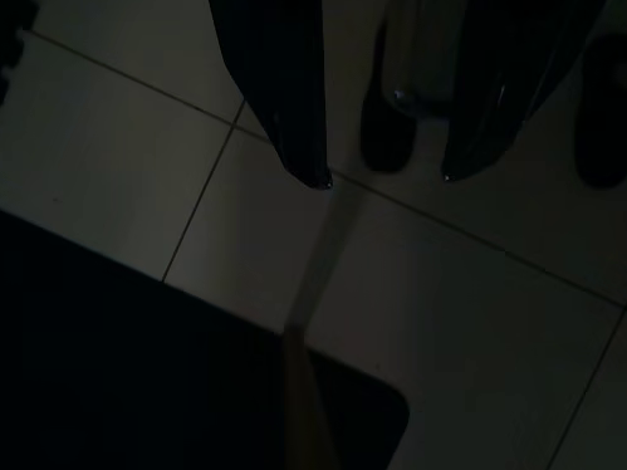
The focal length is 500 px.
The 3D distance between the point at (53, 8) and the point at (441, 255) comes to 23.8in.
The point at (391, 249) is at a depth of 26.4in.
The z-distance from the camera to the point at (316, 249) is 26.6in.
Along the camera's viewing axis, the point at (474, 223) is 26.1in out.
